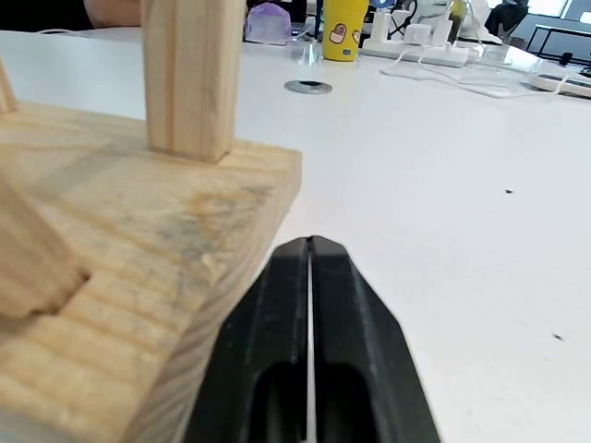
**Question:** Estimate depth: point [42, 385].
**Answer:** Close to 6.9 cm.

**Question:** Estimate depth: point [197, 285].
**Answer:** Close to 8.6 cm.

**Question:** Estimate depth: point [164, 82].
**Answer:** Close to 13.3 cm.

